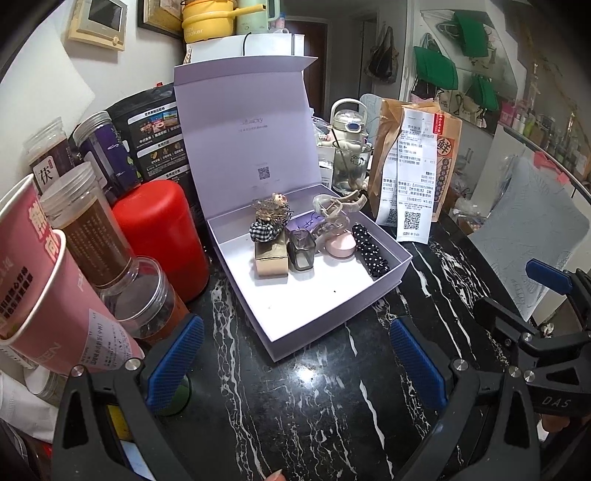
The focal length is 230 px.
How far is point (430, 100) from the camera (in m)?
1.331
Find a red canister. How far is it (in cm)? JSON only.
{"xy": [154, 219], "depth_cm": 19.8}
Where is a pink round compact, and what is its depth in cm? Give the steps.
Position in the image: (341, 246)
Opposite edges: (328, 251), (355, 241)
Size in the image = √((355 - 328)² + (251 - 241)²) = 29 px
True size ≈ 4.6 cm
Distance = focal length × true size / size in the image = 230 × 4.6 / 29 = 36.5 cm
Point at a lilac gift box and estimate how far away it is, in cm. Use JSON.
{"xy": [243, 109], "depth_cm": 29.6}
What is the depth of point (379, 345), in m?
0.254
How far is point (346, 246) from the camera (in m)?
0.341
